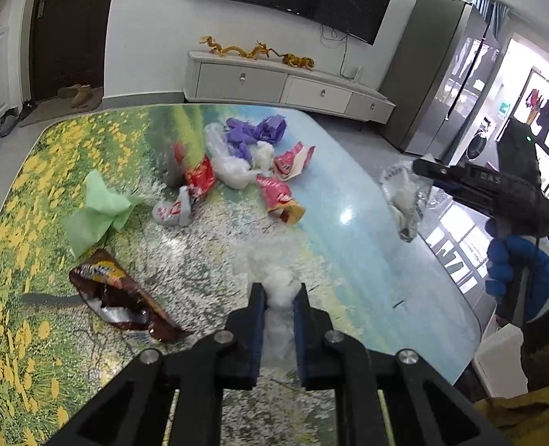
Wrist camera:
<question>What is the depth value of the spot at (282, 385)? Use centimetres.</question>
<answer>15 cm</answer>
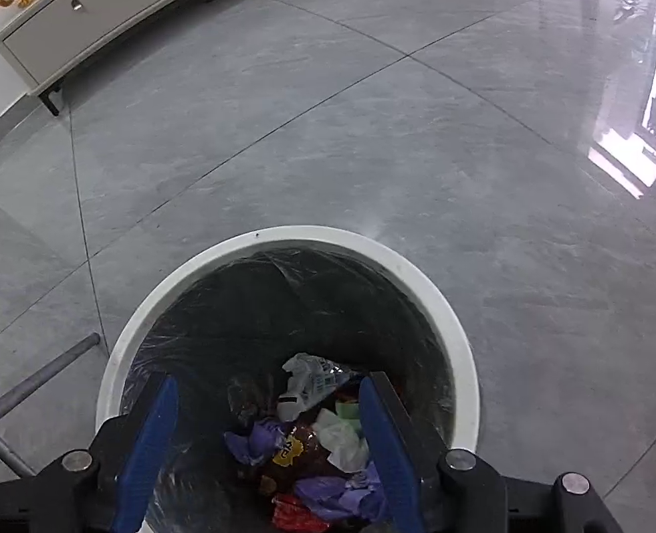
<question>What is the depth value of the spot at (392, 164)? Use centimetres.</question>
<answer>66 cm</answer>
